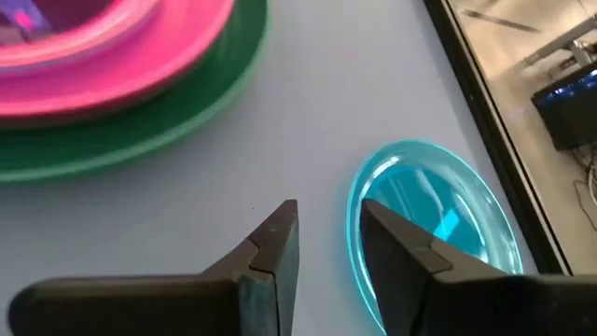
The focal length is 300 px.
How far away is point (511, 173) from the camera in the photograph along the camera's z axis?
0.939 feet

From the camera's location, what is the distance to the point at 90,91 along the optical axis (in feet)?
0.377

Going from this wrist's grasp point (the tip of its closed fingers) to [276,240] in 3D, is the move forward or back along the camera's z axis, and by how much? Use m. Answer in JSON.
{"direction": "back", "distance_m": 0.035}

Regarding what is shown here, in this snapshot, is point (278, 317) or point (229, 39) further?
point (229, 39)

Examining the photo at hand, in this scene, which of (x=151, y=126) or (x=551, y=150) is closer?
(x=151, y=126)

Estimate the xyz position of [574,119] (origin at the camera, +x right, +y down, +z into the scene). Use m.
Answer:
(2.061, -0.371, 2.266)

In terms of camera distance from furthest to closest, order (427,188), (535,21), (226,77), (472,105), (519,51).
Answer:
(535,21) > (519,51) > (472,105) > (427,188) > (226,77)

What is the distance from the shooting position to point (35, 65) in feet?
0.358

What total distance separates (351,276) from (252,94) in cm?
13.2

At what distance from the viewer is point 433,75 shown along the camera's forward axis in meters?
0.304

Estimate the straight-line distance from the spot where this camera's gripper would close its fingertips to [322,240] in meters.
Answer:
0.081

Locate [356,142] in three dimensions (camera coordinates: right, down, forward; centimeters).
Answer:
(4.2, -2.0, 22.6)

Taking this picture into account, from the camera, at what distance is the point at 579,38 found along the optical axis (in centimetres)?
245.4

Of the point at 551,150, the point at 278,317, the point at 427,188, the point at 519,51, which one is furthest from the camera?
the point at 519,51

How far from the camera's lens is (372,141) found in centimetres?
23.4

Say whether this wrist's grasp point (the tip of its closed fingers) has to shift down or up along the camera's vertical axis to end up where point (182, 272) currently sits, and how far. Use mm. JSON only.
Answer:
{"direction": "down", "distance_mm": 32}

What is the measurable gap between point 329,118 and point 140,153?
136 mm

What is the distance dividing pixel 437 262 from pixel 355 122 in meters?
0.178

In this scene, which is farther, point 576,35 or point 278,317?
point 576,35

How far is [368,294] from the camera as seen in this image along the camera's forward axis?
7.29 inches

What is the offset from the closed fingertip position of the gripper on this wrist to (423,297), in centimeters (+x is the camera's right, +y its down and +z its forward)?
(1.5, 0.8, -4.7)

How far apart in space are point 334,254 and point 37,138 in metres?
0.155

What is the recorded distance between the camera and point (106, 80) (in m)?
0.120

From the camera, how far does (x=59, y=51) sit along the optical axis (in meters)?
0.113

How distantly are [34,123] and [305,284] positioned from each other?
5.66 inches

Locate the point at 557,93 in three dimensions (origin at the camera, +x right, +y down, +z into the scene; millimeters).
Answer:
(2018, -593, 2363)

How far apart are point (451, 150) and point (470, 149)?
0.093ft
